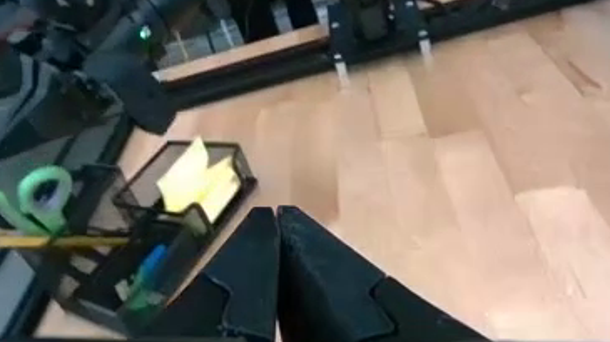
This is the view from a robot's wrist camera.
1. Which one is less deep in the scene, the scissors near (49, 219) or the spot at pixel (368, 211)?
The scissors near (49, 219).
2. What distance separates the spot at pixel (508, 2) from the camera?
68.4 centimeters.
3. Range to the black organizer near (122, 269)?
48.3 centimeters.
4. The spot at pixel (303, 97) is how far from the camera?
69.3 centimeters.
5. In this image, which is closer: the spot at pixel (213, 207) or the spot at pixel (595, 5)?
The spot at pixel (213, 207).
